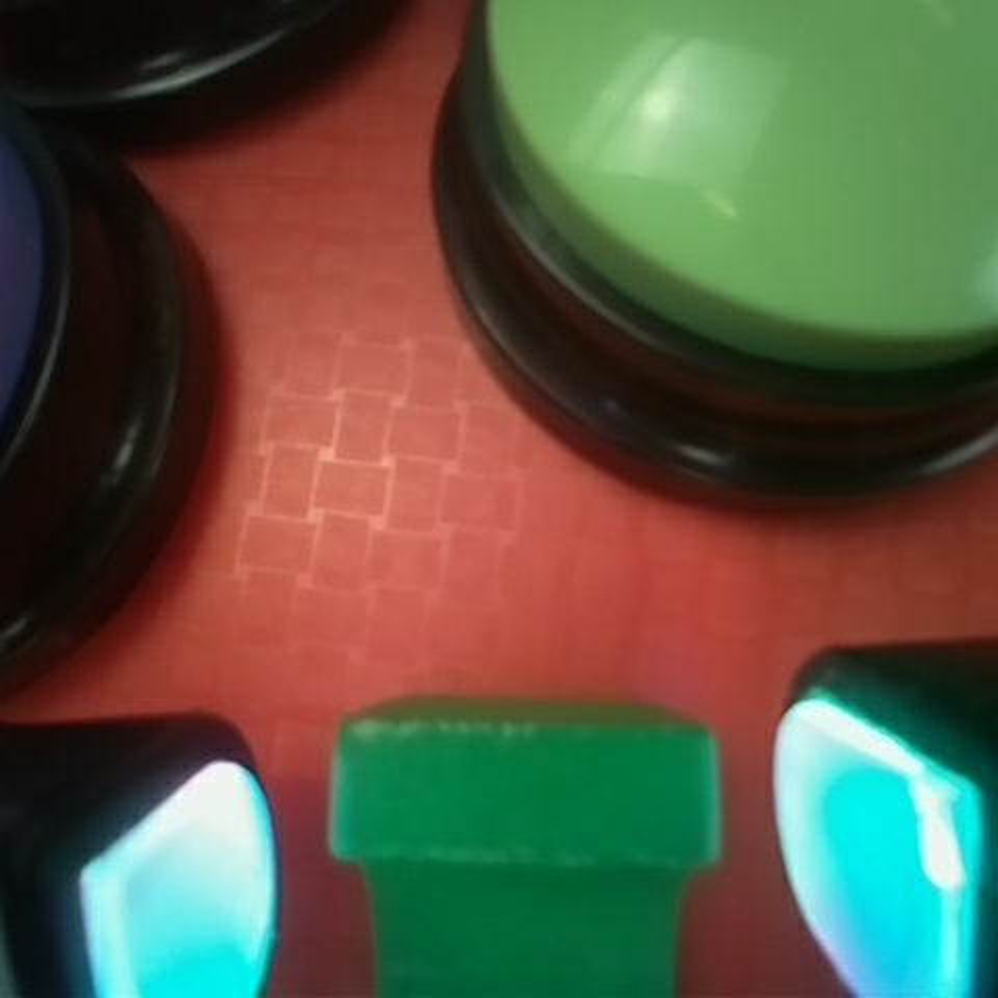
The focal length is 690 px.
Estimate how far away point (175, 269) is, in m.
0.08
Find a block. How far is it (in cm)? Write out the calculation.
Pixel: (527, 834)
Opposite edges: (331, 848), (720, 848)
Size in the image = 720 - 331 = 389 px
Actual size ≈ 2.9 cm
Distance = focal length · actual size / size in the image = 690 · 2.9 / 389 = 5.1 cm
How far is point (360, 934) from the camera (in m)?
0.07
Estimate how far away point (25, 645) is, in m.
0.07
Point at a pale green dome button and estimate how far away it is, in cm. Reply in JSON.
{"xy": [805, 175], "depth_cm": 5.7}
